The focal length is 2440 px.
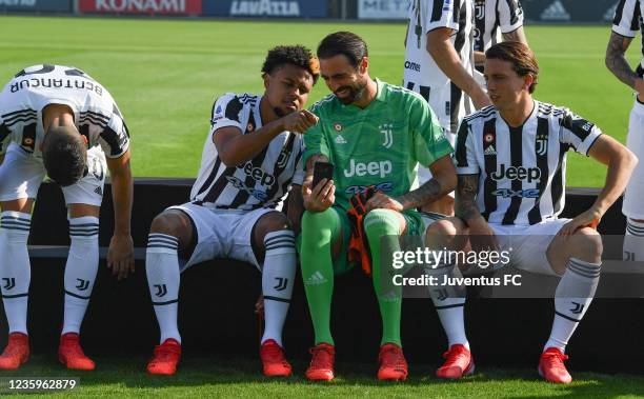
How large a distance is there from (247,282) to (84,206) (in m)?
0.83

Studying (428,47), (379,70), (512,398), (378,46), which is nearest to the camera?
(512,398)

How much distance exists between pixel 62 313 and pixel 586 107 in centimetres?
2217

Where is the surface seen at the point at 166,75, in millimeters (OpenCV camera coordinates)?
(-2608, -2087, 41000)

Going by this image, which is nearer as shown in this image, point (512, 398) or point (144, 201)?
point (512, 398)

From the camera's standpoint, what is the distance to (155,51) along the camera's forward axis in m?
52.1

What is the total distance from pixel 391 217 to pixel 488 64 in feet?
3.35

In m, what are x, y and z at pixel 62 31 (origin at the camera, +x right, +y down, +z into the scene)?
(-6.92, -4.49, 65.06)

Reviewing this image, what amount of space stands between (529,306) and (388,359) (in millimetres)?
916

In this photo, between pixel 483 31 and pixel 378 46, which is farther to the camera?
pixel 378 46

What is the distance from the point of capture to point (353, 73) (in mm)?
10992

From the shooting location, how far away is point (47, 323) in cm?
1142

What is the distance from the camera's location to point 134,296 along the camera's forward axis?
37.3 ft

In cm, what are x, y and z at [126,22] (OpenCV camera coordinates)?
(-626, -567, 7825)

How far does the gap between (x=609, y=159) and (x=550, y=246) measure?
0.51 m

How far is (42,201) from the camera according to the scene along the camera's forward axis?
13250mm

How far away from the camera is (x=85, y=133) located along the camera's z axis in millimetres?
11336

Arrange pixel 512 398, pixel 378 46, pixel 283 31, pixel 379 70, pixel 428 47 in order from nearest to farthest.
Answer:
pixel 512 398, pixel 428 47, pixel 379 70, pixel 378 46, pixel 283 31

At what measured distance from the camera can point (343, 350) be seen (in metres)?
11.2

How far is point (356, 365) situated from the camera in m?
11.0

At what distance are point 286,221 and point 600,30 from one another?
66.6 meters

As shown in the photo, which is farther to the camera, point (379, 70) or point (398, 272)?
point (379, 70)

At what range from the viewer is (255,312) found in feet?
36.9
